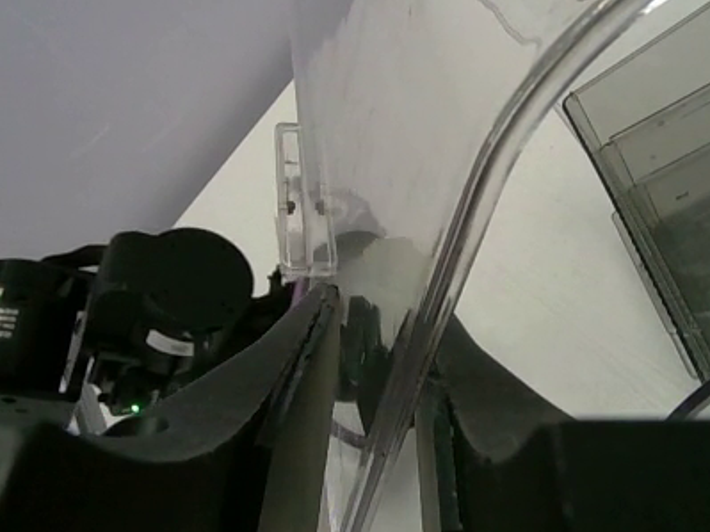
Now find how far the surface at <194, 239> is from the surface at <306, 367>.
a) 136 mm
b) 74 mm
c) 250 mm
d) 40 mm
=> c
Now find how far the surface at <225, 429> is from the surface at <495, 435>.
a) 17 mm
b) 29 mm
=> b
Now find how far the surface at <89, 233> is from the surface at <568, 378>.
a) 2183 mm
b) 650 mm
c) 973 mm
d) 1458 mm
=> b
